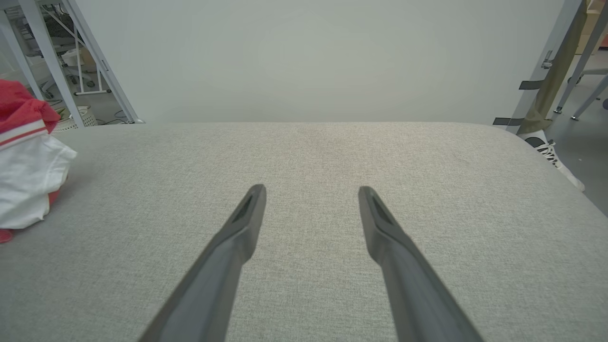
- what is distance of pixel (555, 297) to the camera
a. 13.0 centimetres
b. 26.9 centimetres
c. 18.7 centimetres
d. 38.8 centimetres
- c.
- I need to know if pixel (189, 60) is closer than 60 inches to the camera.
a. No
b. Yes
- b.
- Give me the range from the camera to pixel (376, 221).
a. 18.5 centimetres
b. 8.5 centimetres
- b.
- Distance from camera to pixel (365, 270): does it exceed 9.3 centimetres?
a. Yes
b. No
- a.
